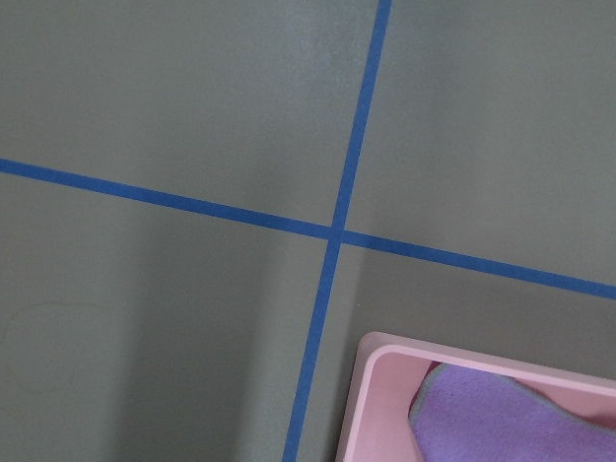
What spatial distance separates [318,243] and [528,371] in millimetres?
165

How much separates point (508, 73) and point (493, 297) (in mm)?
174

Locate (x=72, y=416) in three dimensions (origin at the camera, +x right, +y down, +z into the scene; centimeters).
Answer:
(-17.8, 14.0, 34.4)

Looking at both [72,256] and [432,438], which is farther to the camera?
[72,256]

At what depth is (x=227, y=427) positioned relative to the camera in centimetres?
34.3

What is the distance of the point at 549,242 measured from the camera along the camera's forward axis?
13.74 inches

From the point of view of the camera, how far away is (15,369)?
1.134 ft

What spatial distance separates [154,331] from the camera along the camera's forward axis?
347mm

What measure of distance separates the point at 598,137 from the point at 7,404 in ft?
1.632

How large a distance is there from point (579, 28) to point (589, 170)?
0.113 metres

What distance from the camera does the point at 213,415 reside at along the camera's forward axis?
1.128 ft

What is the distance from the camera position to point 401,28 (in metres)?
0.355

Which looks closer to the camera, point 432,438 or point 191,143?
point 432,438

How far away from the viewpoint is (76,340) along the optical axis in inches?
13.64

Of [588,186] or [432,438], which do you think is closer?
[432,438]

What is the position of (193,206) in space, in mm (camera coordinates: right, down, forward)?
(-88, -19, 350)

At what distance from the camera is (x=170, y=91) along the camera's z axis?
354mm

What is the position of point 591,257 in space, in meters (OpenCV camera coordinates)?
(0.219, 0.021, 0.349)

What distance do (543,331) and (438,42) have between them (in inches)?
9.36

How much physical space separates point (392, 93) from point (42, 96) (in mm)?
271

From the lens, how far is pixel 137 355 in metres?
0.346
